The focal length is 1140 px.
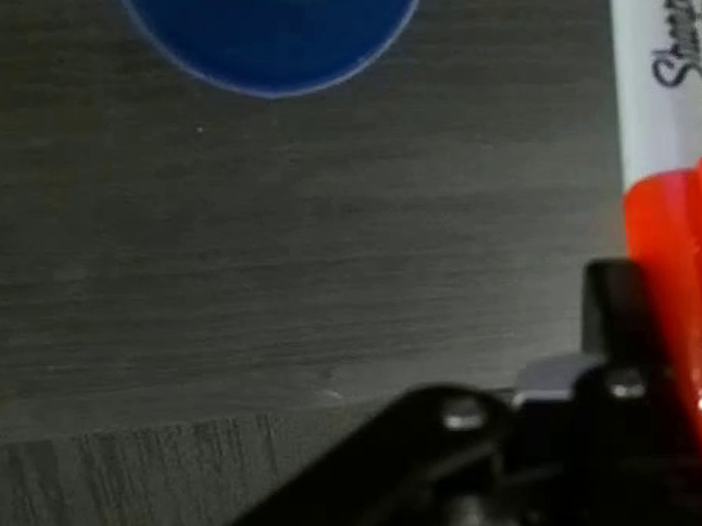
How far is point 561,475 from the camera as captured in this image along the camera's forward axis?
0.392 ft

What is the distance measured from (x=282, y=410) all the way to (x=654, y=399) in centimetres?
29.5

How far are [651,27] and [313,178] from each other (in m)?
0.200

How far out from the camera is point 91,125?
0.373 metres

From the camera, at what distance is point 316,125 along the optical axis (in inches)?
14.61

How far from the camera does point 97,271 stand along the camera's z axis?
1.286 ft

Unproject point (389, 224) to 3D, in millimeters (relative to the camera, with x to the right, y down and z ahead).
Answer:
(13, -13, 383)

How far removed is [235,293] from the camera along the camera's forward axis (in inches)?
15.49

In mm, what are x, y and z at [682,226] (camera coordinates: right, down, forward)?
(49, -5, 163)

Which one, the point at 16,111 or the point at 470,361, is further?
the point at 470,361

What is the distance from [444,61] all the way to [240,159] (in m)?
0.073

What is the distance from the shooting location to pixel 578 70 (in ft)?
1.185

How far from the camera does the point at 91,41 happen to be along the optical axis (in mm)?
363

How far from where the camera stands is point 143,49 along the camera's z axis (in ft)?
1.193

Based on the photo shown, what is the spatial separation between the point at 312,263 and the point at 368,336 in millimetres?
33

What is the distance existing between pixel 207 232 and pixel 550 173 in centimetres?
11.5

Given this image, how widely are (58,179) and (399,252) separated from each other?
11.1 centimetres

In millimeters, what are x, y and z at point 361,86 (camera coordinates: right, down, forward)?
(4, -56, 366)

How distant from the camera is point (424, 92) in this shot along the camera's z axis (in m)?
0.366
